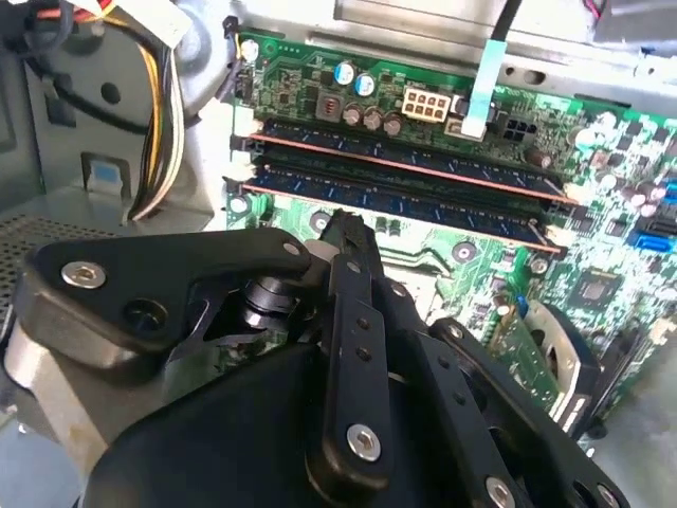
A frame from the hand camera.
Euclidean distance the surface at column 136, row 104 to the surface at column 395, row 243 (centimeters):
14.8
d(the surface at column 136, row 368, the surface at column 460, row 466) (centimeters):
5.3
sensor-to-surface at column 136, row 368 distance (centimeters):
6.5
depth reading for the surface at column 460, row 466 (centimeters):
6.5
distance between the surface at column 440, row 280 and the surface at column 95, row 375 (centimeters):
18.5
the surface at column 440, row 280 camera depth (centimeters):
22.5
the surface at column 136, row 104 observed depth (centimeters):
20.8
